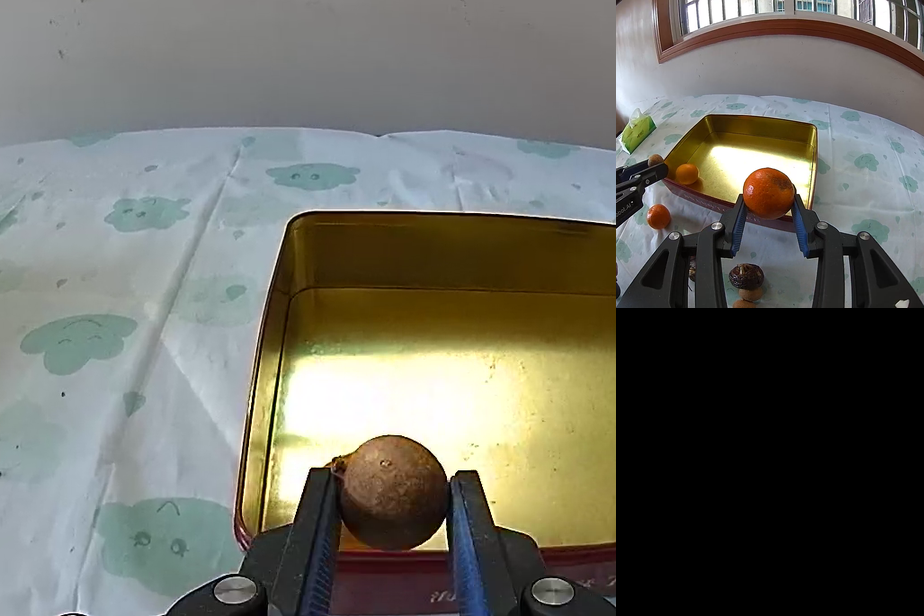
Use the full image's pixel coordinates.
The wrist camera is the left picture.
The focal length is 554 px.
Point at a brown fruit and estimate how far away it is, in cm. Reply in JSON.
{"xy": [393, 490], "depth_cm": 10.9}
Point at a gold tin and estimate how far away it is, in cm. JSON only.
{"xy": [505, 236], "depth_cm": 27.9}
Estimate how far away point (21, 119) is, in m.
0.545
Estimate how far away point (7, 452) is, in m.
0.206
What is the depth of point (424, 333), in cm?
27.9
